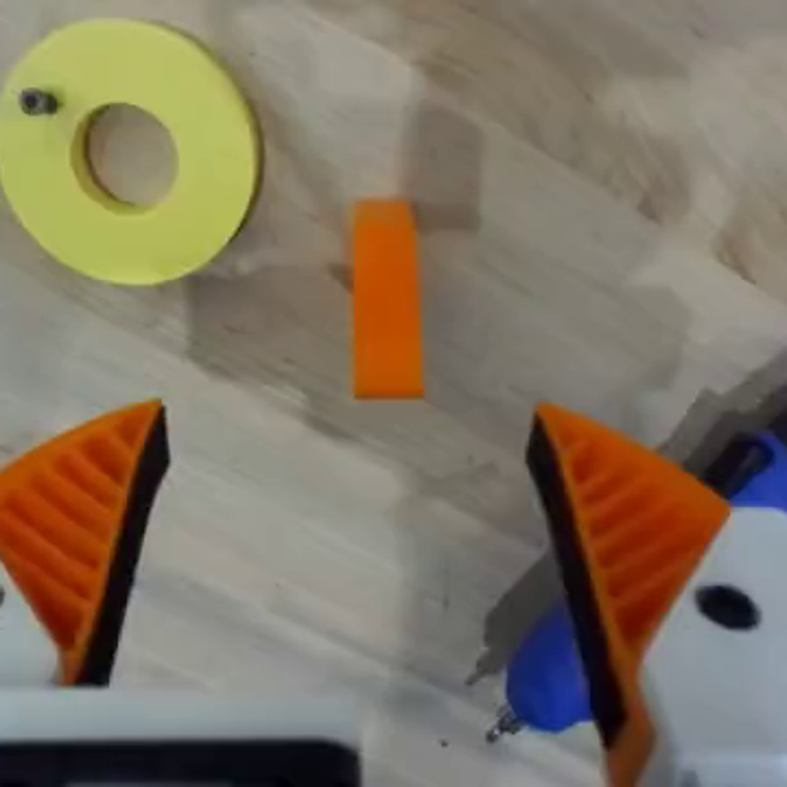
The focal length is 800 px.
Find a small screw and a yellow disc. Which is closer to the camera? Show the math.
Small screw: pixel (31, 99), depth: about 25.6 cm
Yellow disc: pixel (127, 149), depth: about 28.4 cm
Depths: 25.6 < 28.4
Answer: small screw
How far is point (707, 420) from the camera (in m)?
0.322
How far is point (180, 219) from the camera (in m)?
0.280
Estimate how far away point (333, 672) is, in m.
0.381
